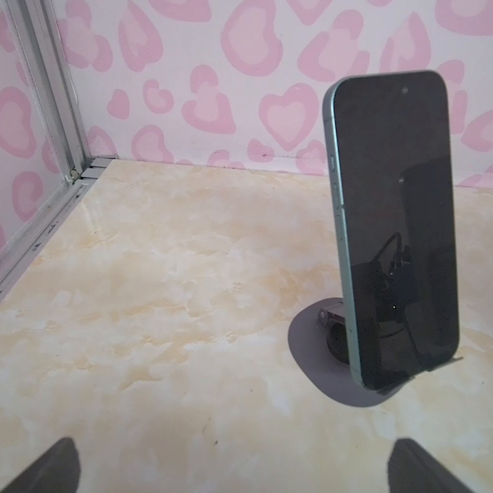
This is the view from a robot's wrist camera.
Query: If the phone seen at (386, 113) were pushed to the left in the image, would it end up nearer the photo's centre?
Result: yes
Query: Where should a text box go to avoid covering the phone, right or left?
Result: left
